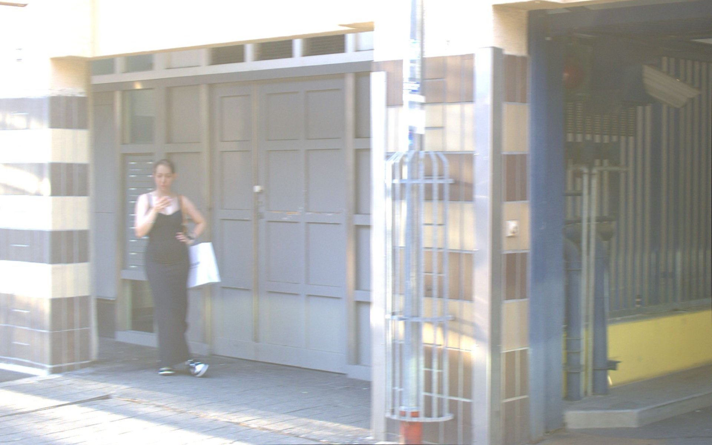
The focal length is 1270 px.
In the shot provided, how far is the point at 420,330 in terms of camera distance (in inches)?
256

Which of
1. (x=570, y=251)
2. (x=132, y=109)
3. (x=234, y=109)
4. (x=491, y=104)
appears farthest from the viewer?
(x=132, y=109)

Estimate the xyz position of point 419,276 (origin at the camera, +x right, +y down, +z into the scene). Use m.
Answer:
(0.34, 0.30, 6.52)

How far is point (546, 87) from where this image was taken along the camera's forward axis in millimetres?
6584

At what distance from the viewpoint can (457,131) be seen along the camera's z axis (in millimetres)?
6515

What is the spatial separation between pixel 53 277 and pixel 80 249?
27 cm

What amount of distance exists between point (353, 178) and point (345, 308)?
947mm

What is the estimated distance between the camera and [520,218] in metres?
6.49

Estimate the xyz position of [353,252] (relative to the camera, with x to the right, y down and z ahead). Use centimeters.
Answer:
(0, 24, 909)

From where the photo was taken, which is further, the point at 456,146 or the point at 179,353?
the point at 179,353

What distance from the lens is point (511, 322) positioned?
6.43m

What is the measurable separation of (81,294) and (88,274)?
16 cm

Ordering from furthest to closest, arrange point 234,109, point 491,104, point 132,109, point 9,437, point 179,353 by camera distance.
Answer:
point 132,109 > point 234,109 > point 179,353 > point 9,437 > point 491,104

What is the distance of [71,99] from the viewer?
9.23m

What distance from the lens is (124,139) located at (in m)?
11.0

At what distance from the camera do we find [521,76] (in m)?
6.49

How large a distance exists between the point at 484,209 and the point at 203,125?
4329mm

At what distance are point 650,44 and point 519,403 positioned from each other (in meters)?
2.29

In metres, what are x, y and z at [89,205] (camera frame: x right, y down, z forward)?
(-1.95, -0.09, 9.37)

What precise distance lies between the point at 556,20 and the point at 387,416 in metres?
2.31

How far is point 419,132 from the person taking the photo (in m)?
6.51

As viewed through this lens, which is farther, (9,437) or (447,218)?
(9,437)

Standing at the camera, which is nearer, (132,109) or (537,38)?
(537,38)
